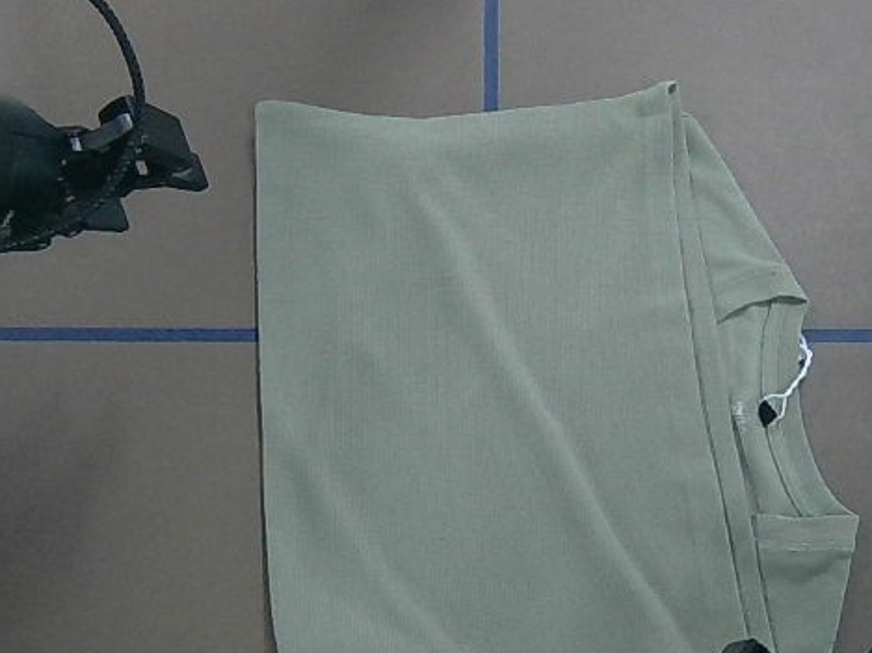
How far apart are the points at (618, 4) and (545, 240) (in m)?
0.222
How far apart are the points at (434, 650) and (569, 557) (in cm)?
10.8
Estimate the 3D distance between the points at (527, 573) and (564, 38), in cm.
42.8
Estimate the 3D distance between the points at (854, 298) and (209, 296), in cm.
44.9
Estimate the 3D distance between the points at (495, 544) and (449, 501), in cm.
4.2
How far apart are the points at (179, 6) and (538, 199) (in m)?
0.321
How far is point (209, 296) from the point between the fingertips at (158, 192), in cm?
14.0
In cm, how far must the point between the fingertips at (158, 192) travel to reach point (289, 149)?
18.1
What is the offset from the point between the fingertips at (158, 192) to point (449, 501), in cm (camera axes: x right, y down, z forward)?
16.8, 18.3, 7.4
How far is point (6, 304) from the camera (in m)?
0.900
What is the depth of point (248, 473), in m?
0.861
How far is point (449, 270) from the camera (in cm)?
89.7
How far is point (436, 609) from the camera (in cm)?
81.7
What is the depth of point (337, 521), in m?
0.834
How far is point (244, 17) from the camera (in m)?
0.987
